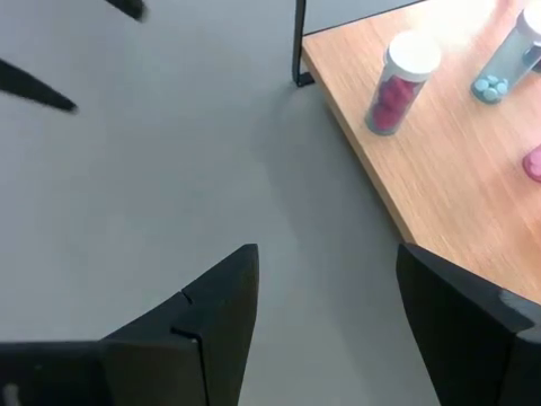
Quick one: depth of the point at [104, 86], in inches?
about 11.7 in

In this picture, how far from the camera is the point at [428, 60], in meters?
about 0.170 m

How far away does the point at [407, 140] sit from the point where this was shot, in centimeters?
about 22.4 cm

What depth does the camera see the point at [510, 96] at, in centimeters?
about 23.5 cm

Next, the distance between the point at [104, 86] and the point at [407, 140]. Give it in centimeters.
about 23.2 cm

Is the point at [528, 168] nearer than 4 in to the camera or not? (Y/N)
N

